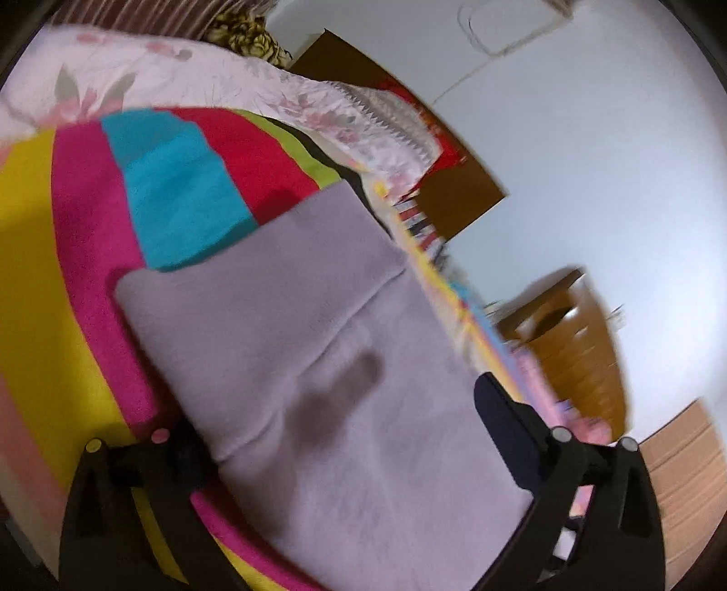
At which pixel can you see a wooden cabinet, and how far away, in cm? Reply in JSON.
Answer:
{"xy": [577, 345], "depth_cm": 132.2}

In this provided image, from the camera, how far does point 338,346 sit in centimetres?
10.7

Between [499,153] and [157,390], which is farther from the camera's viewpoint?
[499,153]

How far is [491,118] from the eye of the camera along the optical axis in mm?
1160

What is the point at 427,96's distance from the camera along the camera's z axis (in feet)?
3.98

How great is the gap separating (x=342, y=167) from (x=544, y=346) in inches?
63.64

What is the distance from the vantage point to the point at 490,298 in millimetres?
1564

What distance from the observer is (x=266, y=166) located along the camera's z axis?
0.536 ft

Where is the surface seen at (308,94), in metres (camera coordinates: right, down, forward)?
(-0.210, -0.829, 0.905)

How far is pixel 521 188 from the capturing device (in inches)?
49.71

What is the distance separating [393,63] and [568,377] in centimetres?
216.7

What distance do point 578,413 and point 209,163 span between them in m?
2.26

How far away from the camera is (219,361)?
0.242 feet

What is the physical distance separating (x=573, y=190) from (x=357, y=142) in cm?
123.2

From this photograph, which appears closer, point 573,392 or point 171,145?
point 171,145

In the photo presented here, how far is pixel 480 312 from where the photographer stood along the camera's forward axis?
1.512 feet

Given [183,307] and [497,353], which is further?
[497,353]

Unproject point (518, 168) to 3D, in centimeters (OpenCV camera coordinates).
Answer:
(85.1, -70.4, 122.5)
